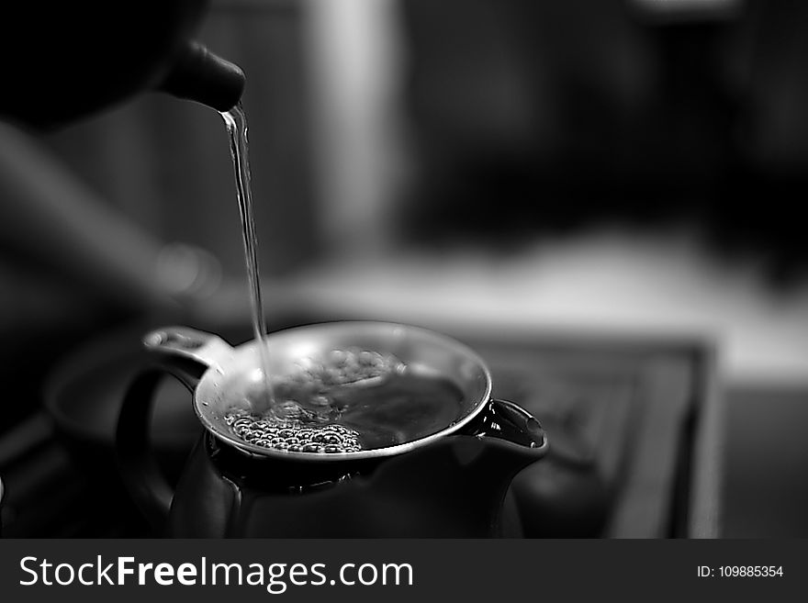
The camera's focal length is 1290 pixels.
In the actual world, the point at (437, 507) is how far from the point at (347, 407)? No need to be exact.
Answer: Just about 43 millimetres.
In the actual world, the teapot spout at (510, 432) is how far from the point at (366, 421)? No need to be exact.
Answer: Just about 41 millimetres.
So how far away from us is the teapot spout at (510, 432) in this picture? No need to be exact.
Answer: Roughly 339 millimetres from the viewpoint.
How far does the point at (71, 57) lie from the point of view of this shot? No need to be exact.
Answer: Approximately 297 millimetres.
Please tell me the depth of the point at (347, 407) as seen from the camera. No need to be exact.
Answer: Looks like 362 millimetres.
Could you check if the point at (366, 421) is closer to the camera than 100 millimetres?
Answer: no
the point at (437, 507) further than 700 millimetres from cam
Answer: no
